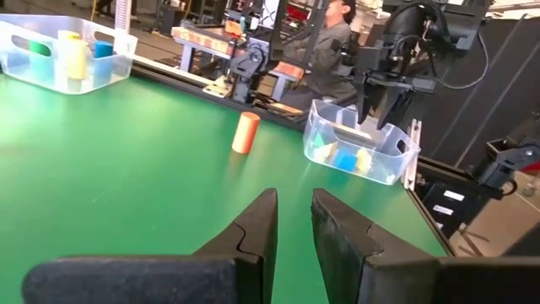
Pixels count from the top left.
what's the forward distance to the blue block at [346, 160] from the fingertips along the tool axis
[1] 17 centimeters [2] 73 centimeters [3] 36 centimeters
3
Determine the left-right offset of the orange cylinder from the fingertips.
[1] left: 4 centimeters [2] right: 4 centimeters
1
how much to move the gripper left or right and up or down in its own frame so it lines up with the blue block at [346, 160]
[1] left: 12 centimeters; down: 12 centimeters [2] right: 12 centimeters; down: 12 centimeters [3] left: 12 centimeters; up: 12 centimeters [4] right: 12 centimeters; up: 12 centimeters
2
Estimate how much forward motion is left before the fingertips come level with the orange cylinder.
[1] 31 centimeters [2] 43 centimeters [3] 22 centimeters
1
